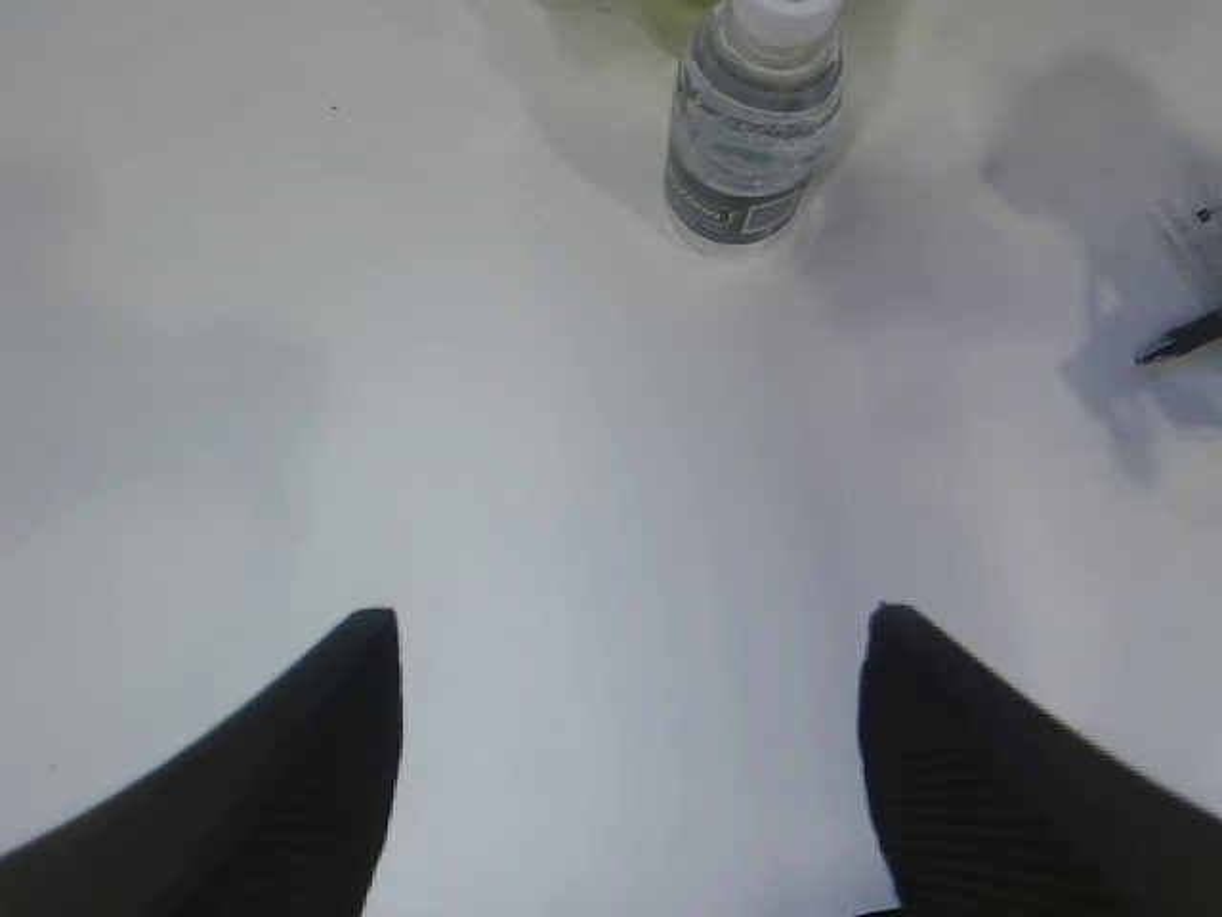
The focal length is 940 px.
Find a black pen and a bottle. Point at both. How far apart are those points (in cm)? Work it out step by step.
Black pen: at (1180, 335), depth ≈ 41.6 cm
Bottle: at (760, 71), depth ≈ 29.0 cm
Gap across the image ≈ 21.5 cm
Depth gap = 41.6 - 29.0 = 12.6 cm
Straight-line distance = sqrt(gap across the image^2 + depth gap^2) = sqrt(21.5^2 + 12.6^2) = 24.9 cm
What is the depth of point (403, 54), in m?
0.451
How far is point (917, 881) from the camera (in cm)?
10.1
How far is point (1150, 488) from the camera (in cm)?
41.3
